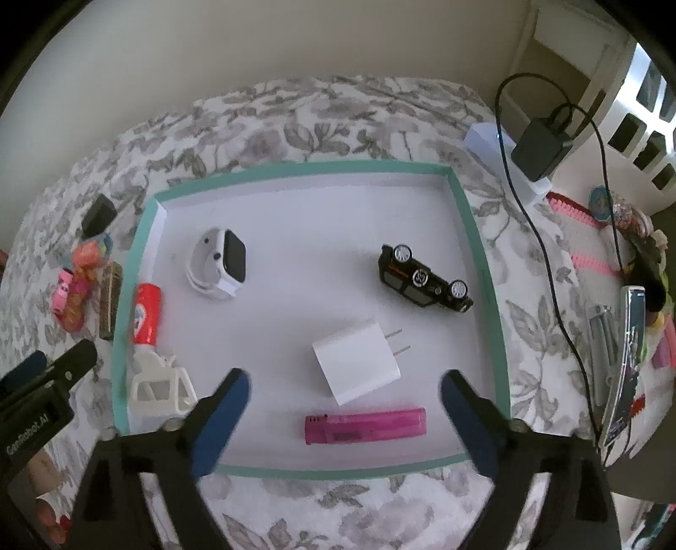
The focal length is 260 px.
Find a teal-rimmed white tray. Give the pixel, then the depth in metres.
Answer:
[478,254], 0.181 metres

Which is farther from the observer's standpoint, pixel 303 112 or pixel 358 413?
pixel 303 112

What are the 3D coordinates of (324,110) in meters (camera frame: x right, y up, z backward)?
(-0.024, 0.243, -0.273)

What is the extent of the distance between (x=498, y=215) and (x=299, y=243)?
0.20 metres

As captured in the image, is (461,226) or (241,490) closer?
(241,490)

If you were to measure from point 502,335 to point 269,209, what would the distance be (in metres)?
0.21

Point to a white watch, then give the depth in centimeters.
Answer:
(220, 265), 16.3 centimeters

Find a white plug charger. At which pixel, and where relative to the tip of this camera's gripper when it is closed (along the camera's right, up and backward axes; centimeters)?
(357,366), offset (0.8, -0.4, -2.0)

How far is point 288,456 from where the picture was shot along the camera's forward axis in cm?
15.6

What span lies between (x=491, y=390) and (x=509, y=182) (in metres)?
0.20

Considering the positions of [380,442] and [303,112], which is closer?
[380,442]

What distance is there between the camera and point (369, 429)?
15.2 cm

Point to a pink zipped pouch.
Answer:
(587,262)

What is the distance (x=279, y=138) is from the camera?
24.6cm

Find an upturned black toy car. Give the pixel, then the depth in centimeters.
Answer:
(425, 279), 16.4 centimeters

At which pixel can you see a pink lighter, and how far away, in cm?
(366, 425), 15.3 cm

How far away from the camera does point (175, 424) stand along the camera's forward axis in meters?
0.07

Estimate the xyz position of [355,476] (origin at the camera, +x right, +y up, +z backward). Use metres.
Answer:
(0.008, -0.108, -0.130)

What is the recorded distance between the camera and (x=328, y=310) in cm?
18.9

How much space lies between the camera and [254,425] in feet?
0.53

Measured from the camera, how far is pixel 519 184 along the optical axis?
21.6 centimetres

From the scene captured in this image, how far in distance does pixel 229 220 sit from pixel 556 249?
339 mm

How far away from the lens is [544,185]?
205mm
